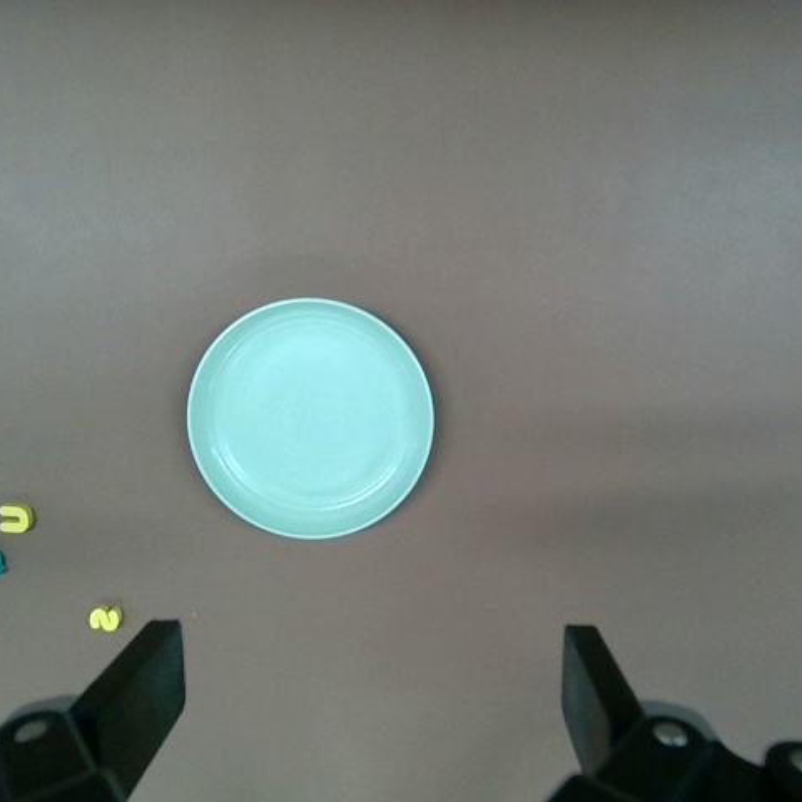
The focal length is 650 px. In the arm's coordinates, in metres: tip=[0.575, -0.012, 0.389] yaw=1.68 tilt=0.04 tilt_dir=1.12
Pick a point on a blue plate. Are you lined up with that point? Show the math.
Blue plate: at (311, 400)
Where the gripper would land: (387, 411)
Offset right in the picture: about -0.063 m
Offset up in the picture: about 0.011 m
Picture right, in the arm's axes = (cos(yaw), sin(yaw)) = (cos(1.68), sin(1.68)) = (-0.109, 0.994)
Picture up, in the arm's axes = (-sin(yaw), cos(yaw)) = (-0.994, -0.109)
Move = offset right * picture right + offset up * picture up = -0.063 * (-0.109, 0.994) + 0.011 * (-0.994, -0.109) = (-0.004, -0.064) m
New position = tip + move = (0.575, -0.012) + (-0.004, -0.064) = (0.571, -0.076) m
Distance to move = sqrt((-0.004)^2 + (-0.064)^2) = 0.064 m
Lined up (within 0.02 m)? 0.064 >= 0.02, so no
